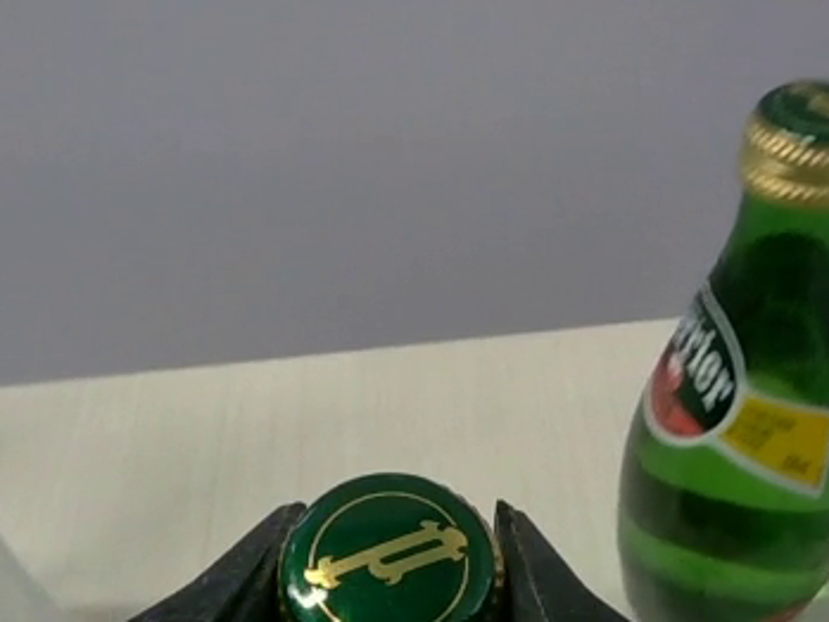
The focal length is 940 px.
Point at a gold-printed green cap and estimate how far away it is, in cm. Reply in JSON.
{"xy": [818, 138], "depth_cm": 18.5}
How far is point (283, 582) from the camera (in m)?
0.107
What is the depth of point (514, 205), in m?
0.485
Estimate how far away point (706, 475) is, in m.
0.243
